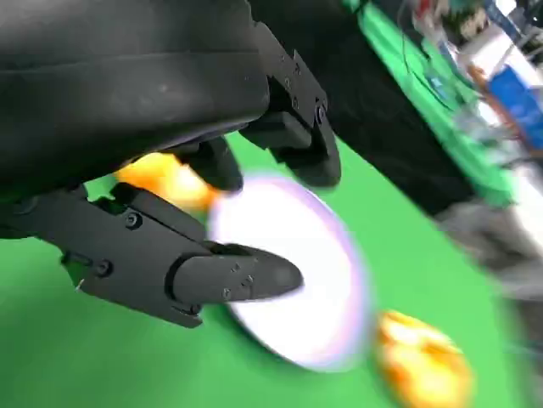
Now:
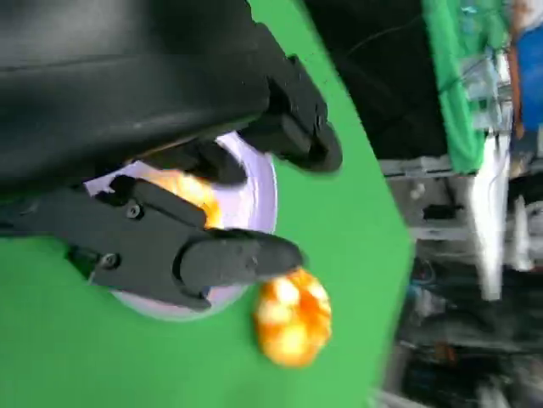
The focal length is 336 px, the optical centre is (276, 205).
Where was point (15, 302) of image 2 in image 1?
[194, 350]
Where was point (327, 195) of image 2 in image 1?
[393, 243]
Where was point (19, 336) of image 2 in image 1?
[203, 379]
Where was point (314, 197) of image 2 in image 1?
[383, 246]
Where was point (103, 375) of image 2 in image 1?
out of view
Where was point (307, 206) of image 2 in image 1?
[381, 254]
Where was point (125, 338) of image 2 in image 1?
[278, 382]
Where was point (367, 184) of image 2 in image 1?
[423, 230]
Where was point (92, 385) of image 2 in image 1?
out of view
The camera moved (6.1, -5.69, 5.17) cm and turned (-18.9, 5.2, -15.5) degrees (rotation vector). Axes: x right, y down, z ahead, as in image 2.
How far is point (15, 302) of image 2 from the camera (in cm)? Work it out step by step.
In image 1: (194, 350)
Lens distortion: small
With the camera's turn undone = (194, 350) rotated by (18.9, -5.2, 15.5) degrees = (148, 205)
Parallax in x = 148 - 15 = 133 px
Pixels from centre = 148 - 276 = -128 px
Depth = (focal length * move right - pixels from centre * move ahead) / parallax = (336 * 6.1 - (-128) * 5.17) / 133 = (2049.6 - (-661.76)) / 133 = 2711.36 / 133 = 20.4 cm
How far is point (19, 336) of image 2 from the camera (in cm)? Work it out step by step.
In image 1: (203, 379)
Lens distortion: small
With the camera's turn undone = (203, 379) rotated by (18.9, -5.2, 15.5) degrees = (152, 232)
Parallax in x = 152 - 19 = 133 px
Pixels from centre = 152 - 276 = -124 px
Depth = (focal length * move right - pixels from centre * move ahead) / parallax = (336 * 6.1 - (-124) * 5.17) / 133 = (2049.6 - (-641.08)) / 133 = 2690.68 / 133 = 20.2 cm
